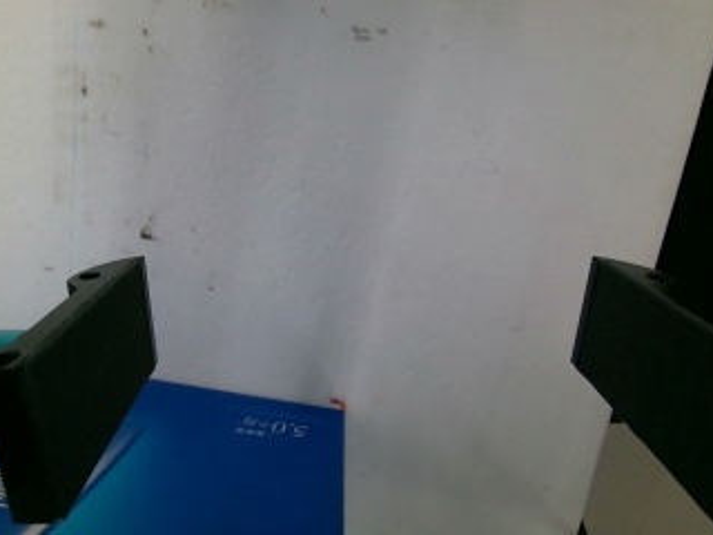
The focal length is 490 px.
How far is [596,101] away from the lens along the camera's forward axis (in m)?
0.24

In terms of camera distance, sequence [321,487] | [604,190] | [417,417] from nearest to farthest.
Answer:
[321,487] → [604,190] → [417,417]

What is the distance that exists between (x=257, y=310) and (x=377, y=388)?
7.7cm

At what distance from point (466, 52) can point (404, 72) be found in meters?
0.03

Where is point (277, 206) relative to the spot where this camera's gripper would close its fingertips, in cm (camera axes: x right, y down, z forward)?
(-4.1, -3.8, 12.6)

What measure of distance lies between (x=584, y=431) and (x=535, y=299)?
0.264 ft

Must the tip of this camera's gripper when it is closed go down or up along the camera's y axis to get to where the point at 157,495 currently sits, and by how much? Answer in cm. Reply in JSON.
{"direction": "down", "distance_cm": 7.9}

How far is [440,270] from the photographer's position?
0.25 metres

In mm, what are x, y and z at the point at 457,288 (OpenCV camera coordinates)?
(51, 11, 251)

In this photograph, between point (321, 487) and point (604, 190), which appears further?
point (604, 190)

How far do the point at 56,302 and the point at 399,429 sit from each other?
19.7 centimetres

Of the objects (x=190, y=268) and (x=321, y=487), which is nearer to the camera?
(x=321, y=487)

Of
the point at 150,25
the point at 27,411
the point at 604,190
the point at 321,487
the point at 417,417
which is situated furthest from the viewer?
the point at 417,417

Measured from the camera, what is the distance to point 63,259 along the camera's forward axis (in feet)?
0.79

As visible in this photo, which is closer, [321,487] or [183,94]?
[321,487]

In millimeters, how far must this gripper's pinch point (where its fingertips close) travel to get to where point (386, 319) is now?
142

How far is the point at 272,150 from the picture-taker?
0.23m

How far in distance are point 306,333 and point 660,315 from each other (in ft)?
0.62

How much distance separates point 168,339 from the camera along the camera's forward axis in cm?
25.2

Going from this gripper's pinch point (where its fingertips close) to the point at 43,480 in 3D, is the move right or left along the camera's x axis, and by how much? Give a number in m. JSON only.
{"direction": "left", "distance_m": 0.045}

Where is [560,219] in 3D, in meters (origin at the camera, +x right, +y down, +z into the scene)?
(0.100, -0.024, 0.247)

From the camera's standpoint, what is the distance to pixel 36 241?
0.24 m

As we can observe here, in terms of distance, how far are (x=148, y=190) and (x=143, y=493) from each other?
0.14 m

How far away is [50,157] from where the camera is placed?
0.23m

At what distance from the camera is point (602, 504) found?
28.0 cm

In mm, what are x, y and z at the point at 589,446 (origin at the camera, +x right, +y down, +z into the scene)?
(126, 98, 272)

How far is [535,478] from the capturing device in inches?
10.82
